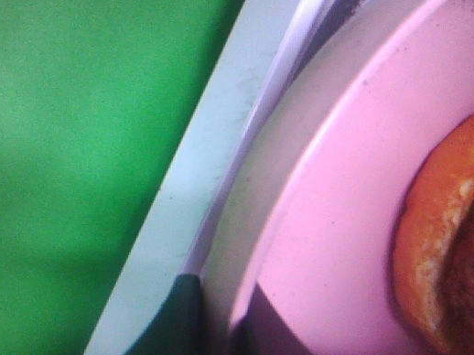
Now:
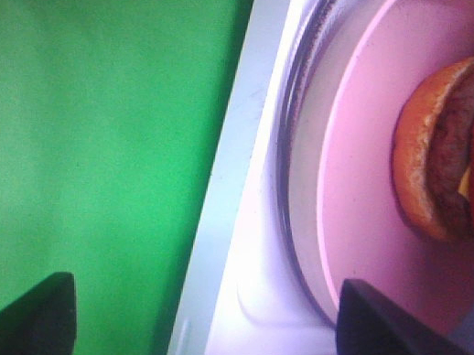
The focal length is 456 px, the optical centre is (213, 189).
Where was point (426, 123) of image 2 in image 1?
[462, 193]
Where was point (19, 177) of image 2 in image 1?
out of view
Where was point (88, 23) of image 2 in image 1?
out of view
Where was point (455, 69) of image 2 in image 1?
out of view
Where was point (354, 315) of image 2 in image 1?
on the gripper
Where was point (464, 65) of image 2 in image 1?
out of view
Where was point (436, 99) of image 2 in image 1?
out of view
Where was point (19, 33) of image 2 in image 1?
out of view
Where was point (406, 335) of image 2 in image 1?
on the gripper
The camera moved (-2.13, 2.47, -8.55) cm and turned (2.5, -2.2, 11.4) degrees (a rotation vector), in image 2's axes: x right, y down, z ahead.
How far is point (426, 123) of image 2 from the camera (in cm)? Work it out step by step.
Match in image 1: (462, 193)
Lens distortion: small
Corrected for the turn = (462, 193) rotated by (-2.5, 2.2, -11.4) degrees = (483, 161)
Shift in x = 483 − 426 = 57 px
Pixels from centre = 483 − 213 = 270 px
Depth = (focal length × move right − pixels from centre × move ahead) ÷ shift = (456 × (-2.13) − 270 × (-8.55)) ÷ 57 = (-971.28 − (-2308.5)) ÷ 57 = 1337.22 ÷ 57 = 23.5 cm
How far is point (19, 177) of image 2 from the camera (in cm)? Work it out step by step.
Match in image 1: out of view, so can't triangulate
Depth by eye ≈ 17.7 cm
